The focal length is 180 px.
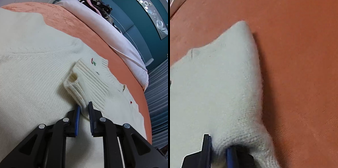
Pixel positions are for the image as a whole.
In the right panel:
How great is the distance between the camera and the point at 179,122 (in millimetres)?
184

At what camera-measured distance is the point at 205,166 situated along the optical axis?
0.080m

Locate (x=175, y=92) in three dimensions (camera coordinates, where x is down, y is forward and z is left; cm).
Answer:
(1.1, 22.6, 10.7)

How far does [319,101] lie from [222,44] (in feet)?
0.463

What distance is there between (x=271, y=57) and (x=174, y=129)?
0.134 metres

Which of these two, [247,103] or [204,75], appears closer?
[247,103]

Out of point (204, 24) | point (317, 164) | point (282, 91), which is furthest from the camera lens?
point (204, 24)

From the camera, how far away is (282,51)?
18.0cm

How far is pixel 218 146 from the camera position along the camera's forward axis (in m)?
0.107

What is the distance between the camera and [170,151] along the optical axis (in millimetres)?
167

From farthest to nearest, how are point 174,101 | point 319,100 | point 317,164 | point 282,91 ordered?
point 174,101 → point 282,91 → point 319,100 → point 317,164

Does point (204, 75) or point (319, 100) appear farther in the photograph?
point (204, 75)

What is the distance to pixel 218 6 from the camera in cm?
37.1

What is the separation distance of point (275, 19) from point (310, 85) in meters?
0.115

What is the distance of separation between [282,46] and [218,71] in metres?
0.075

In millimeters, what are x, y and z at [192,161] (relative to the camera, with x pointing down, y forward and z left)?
(42, 85, 32)

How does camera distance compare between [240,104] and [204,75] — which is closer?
[240,104]

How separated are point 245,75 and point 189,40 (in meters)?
0.240

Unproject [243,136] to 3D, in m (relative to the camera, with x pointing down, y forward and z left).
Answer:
(0.033, 0.109, 0.006)

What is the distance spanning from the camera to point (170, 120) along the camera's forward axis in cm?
19.8

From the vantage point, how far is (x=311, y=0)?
0.201 metres

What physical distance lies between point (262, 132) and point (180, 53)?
28.4 centimetres

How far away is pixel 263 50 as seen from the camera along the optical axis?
19.6 cm
